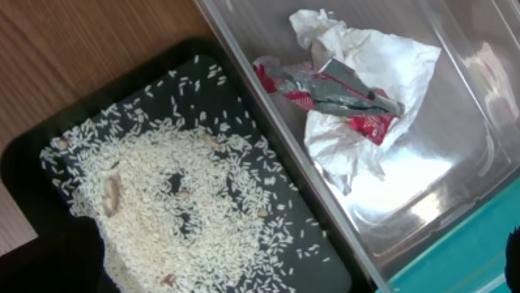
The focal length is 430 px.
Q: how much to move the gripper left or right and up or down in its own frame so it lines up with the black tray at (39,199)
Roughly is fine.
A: 214 millimetres left and 154 millimetres down
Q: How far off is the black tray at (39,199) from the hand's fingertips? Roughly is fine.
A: 327 millimetres
